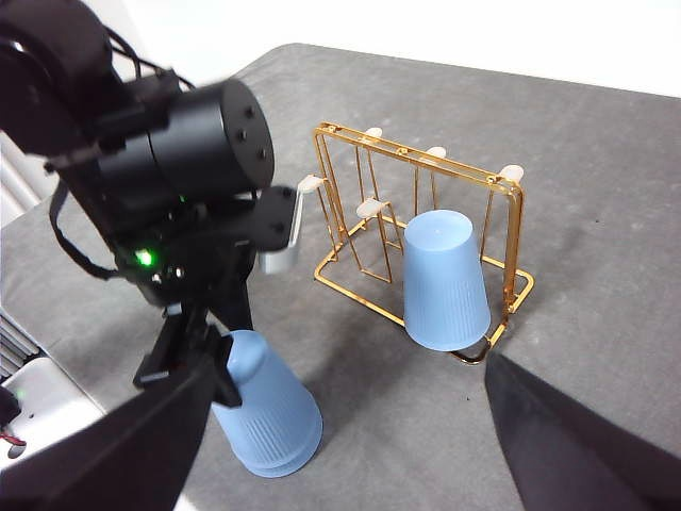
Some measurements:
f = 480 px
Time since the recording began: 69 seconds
Would you say pixel column 268, row 431 is behind pixel column 158, row 79, depth-wise, from the camera's view? (yes/no)

yes

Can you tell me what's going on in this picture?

A black robot arm grips an upside-down blue cup beside a gold wire rack that has another blue cup hung upside down on it, all on a grey surface.

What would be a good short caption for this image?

A robot arm handles a blue cup next to a gold cup rack.

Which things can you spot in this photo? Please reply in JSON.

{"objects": ["black robot arm with a gripper", "blue cup held by the gripper", "blue cup on the rack", "gold wire cup rack", "grey tabletop", "dark blurry gripper fingers at the bottom edge"]}

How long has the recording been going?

It has been going for 69 seconds.

